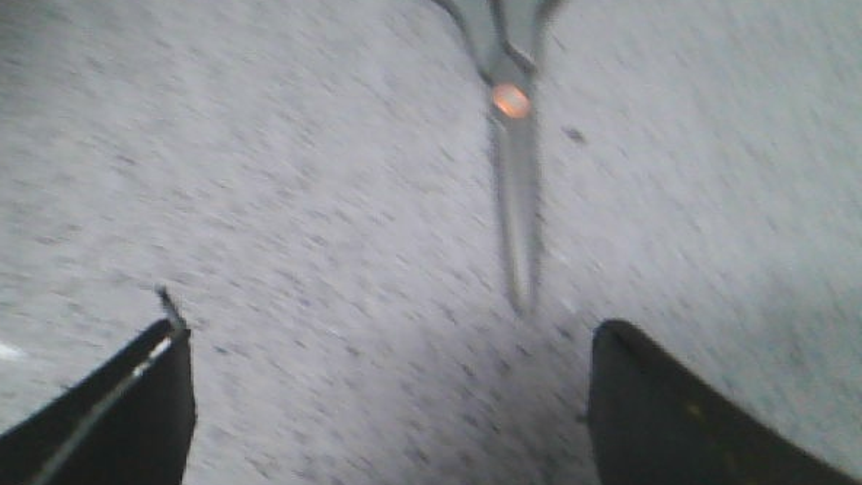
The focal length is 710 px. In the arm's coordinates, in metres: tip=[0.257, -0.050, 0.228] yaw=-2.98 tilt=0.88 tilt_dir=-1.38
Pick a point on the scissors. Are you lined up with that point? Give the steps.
Scissors: pixel (494, 0)
Where the gripper would land if lowered vertically: (421, 467)
Gap right in the picture: about 0.037 m
Gap up in the picture: about 0.170 m
Picture right, in the arm's axes = (cos(yaw), sin(yaw)) = (cos(-2.98), sin(-2.98)) = (-0.987, -0.161)
Picture up, in the arm's axes = (-sin(yaw), cos(yaw)) = (0.161, -0.987)
Move = gap right * picture right + gap up * picture up = 0.037 * (-0.987, -0.161) + 0.170 * (0.161, -0.987) = (-0.009, -0.174) m
Target = tip + move = (0.257, -0.050) + (-0.009, -0.174) = (0.248, -0.224) m
Distance to move = sqrt((-0.009)^2 + (-0.174)^2) = 0.174 m
Lined up (within 0.02 m)? 0.174 >= 0.02, so no
